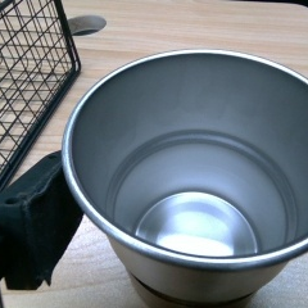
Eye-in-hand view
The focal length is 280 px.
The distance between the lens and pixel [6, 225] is 0.062 metres.
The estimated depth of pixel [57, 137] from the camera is 0.196 metres.
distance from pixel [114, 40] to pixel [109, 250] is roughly 0.215 metres
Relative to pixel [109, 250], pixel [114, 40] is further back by 0.140 metres.
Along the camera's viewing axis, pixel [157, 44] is 0.272 metres out.
